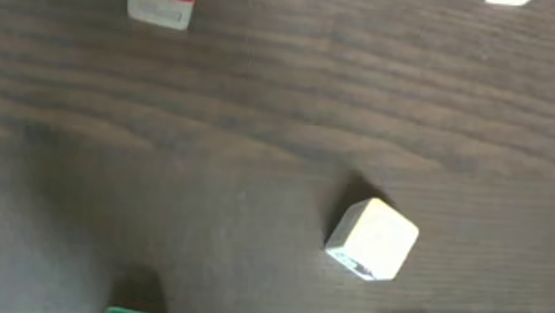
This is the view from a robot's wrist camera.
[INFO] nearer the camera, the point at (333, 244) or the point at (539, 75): The point at (333, 244).
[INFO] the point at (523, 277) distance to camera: 33.5 centimetres.
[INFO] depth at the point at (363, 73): 33.6 centimetres.
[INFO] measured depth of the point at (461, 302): 32.1 centimetres.
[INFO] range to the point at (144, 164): 29.4 centimetres.
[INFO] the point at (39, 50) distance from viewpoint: 29.4 centimetres.
